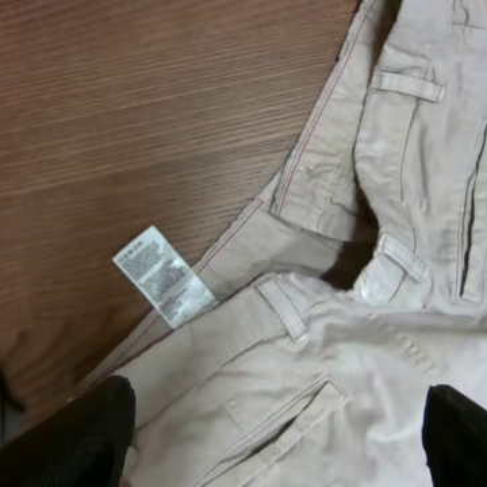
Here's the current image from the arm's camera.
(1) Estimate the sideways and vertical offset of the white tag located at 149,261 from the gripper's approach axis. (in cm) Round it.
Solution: left: 9, down: 8
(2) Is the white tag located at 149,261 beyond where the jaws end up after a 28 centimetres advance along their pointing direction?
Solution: no
